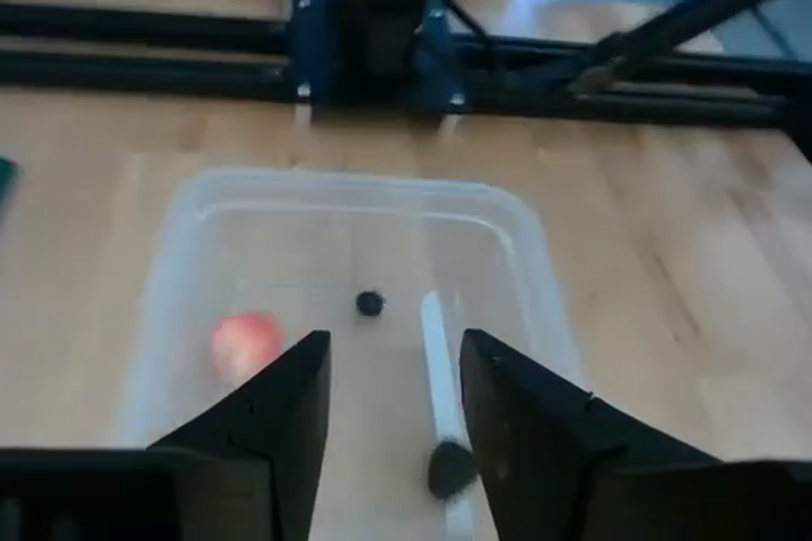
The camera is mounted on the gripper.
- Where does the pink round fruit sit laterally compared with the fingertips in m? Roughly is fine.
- Left: 0.06m
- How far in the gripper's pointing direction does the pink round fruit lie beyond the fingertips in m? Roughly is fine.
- About 0.11m
